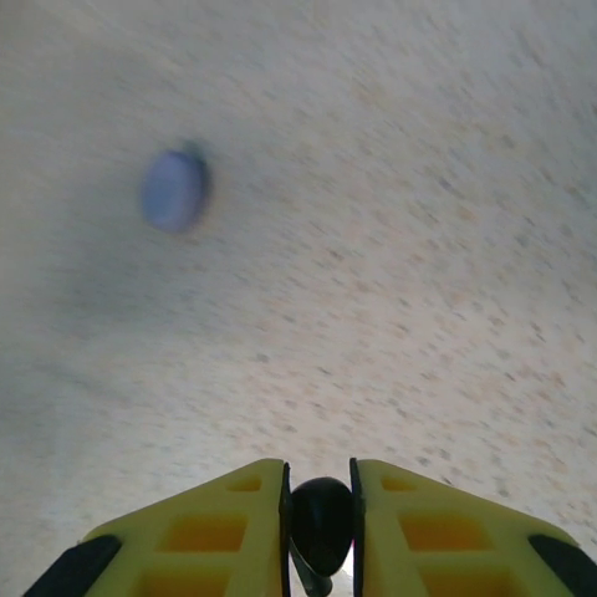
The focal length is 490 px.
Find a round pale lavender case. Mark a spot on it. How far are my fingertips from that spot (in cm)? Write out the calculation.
Where the fingertips would meet: at (321, 484), depth: about 9.3 cm
Round pale lavender case: at (175, 183), depth: about 28.0 cm
Ahead = object depth - fingertip depth = 28.0 - 9.3 = 18.7 cm
Right of the fingertips: about -8.1 cm
Down from the fingertips: about -10.4 cm
Distance = sqrt(ahead^2 + right^2 + down^2) = sqrt(18.7^2 + (-8.1)^2 + (-10.4)^2) = 22.9 cm
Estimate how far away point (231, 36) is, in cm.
29.0
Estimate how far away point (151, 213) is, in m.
0.29
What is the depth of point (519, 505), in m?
0.17
